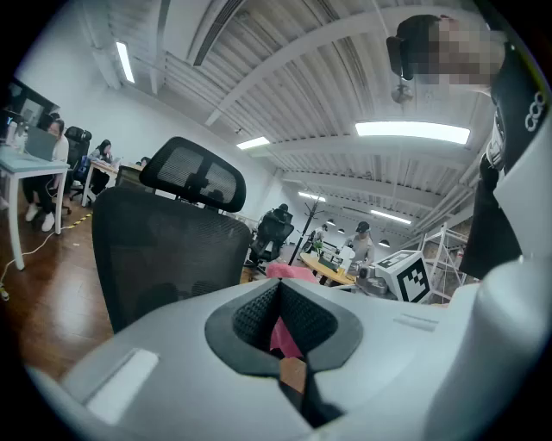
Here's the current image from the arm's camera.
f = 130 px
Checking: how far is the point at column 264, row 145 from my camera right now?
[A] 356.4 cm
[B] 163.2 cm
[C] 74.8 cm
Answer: A
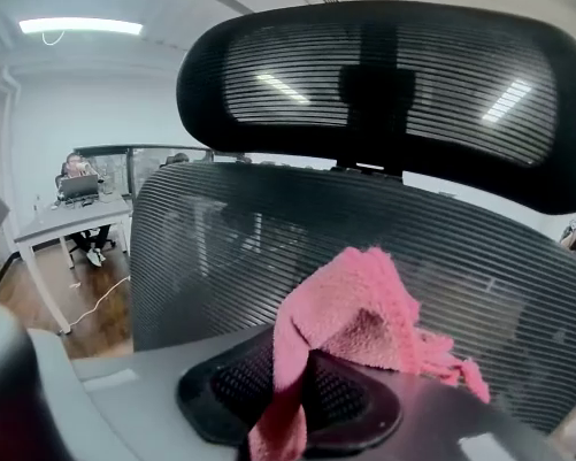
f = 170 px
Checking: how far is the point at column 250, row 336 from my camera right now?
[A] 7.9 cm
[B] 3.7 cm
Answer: A
